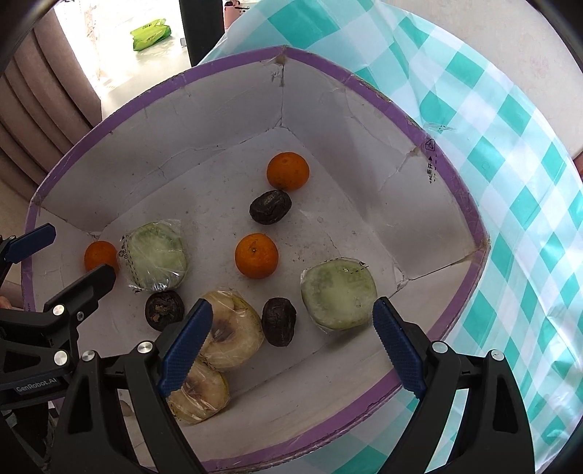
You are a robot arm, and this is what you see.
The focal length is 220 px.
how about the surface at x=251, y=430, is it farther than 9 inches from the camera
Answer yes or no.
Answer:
no
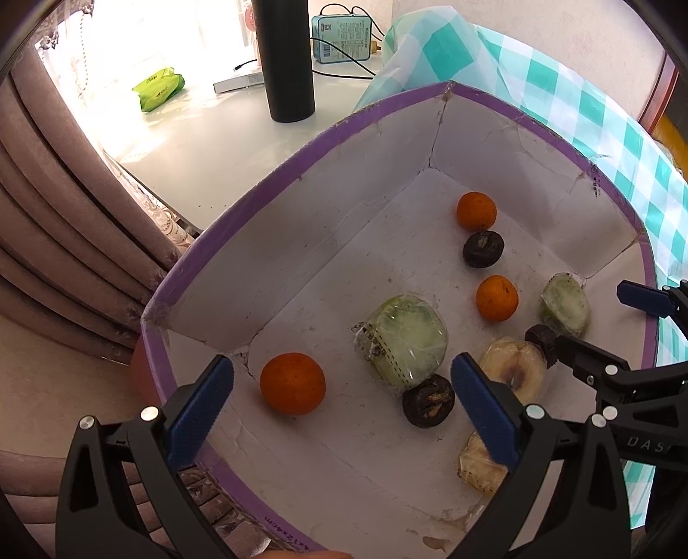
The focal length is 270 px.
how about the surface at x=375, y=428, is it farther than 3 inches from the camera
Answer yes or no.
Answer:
yes
